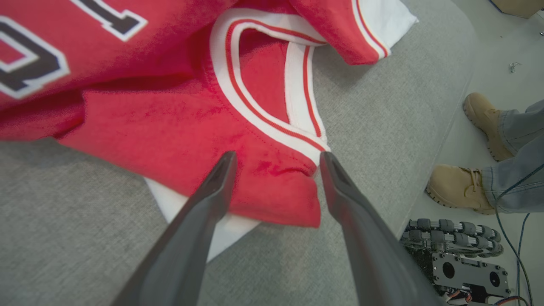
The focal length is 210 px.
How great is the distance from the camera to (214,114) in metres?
0.122

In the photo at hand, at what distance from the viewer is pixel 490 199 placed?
19.87 inches

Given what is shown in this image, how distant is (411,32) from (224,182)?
0.910 feet

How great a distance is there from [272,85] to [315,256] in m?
0.112

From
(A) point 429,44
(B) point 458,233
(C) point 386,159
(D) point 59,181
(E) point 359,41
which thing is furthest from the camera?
(B) point 458,233

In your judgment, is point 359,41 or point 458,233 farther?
point 458,233

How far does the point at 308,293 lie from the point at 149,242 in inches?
3.47

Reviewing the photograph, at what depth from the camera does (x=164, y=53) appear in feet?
0.329

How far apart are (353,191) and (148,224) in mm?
94

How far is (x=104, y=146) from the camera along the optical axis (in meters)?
0.095

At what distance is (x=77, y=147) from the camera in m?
0.092

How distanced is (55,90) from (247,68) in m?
0.098

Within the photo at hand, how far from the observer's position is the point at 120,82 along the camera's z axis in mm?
97

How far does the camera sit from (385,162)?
0.529 ft

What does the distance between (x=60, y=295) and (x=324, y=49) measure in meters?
0.219

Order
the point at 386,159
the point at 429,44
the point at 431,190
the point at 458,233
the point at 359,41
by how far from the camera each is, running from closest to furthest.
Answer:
1. the point at 359,41
2. the point at 386,159
3. the point at 429,44
4. the point at 458,233
5. the point at 431,190

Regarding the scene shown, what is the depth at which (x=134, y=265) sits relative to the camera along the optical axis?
0.091m

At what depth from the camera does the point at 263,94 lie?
5.51 inches

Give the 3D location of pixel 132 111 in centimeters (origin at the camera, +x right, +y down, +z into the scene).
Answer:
(-6.7, -1.7, 9.9)

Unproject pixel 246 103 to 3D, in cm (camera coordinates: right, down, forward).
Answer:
(-1.6, -2.8, 13.2)

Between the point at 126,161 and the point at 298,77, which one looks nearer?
the point at 126,161

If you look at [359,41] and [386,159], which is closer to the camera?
[359,41]

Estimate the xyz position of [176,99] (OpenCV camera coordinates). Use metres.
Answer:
(-0.051, -0.026, 0.111)
